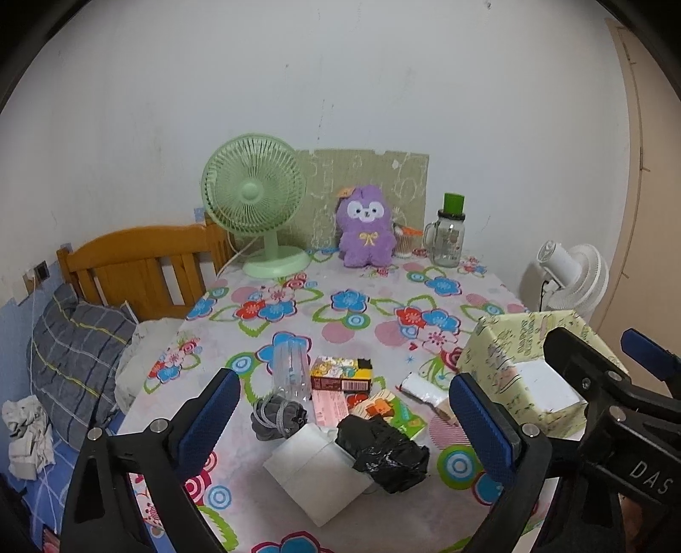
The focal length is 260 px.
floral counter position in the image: (383,323)
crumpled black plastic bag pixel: (383,447)
